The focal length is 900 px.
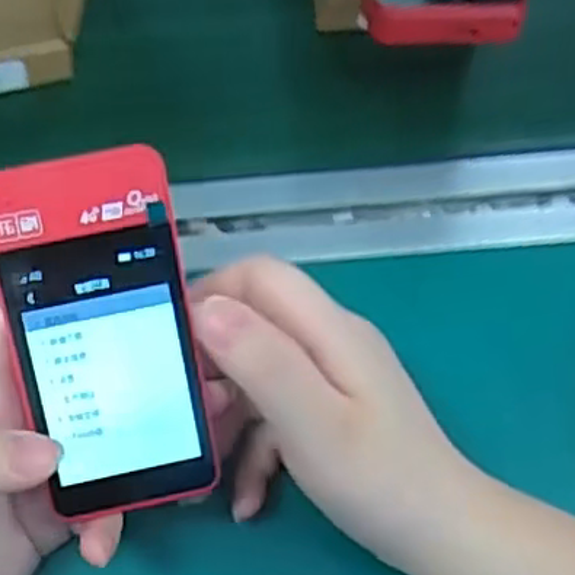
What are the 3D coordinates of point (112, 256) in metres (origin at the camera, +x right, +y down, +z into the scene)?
(-0.058, -0.010, 0.297)

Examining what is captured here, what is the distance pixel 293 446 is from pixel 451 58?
0.26m

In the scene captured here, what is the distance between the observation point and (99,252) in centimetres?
29.5

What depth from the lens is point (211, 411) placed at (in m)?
0.33

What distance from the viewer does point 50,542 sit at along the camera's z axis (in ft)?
1.06

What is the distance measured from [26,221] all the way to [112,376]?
5.8cm

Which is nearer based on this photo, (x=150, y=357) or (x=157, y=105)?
(x=150, y=357)

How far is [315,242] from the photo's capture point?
418 millimetres

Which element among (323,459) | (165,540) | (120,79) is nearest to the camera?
(323,459)

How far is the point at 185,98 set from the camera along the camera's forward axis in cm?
43.3

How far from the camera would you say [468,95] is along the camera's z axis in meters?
0.47

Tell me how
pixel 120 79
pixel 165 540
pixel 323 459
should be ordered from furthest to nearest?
pixel 120 79 > pixel 165 540 > pixel 323 459

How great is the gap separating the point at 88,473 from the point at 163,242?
0.08m

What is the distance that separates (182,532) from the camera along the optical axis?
13.46 inches

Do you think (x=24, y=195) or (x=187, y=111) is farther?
(x=187, y=111)

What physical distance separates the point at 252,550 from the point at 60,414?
0.10 metres

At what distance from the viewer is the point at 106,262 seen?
0.30 meters

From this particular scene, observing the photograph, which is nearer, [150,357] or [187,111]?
[150,357]

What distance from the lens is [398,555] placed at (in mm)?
300

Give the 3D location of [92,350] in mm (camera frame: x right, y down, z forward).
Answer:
(-66, 21, 297)

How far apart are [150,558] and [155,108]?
0.21m

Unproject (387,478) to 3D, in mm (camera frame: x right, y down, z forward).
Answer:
(31, 60, 282)

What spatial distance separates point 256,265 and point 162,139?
0.12 metres
